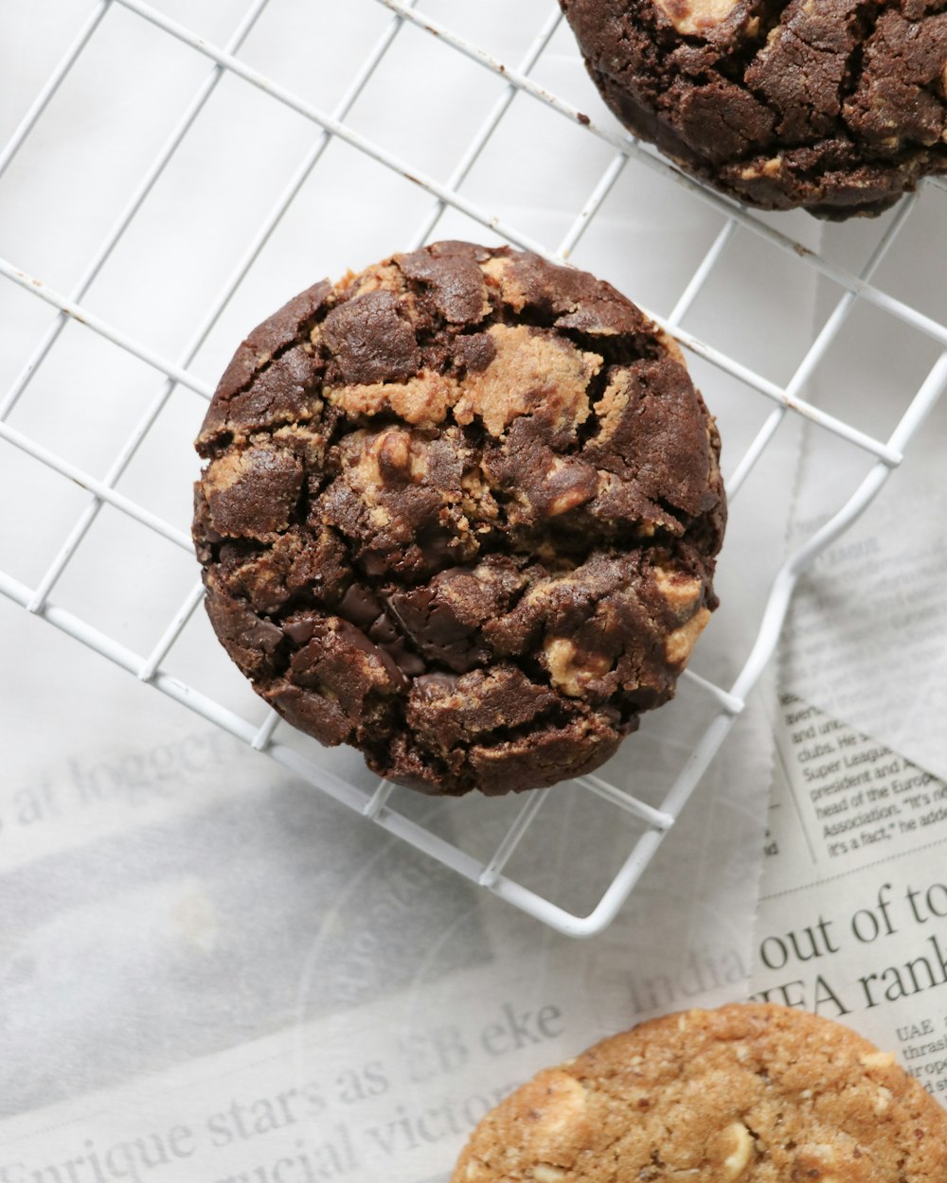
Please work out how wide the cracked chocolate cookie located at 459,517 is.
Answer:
About 82mm
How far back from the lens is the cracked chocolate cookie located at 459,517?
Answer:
About 283mm
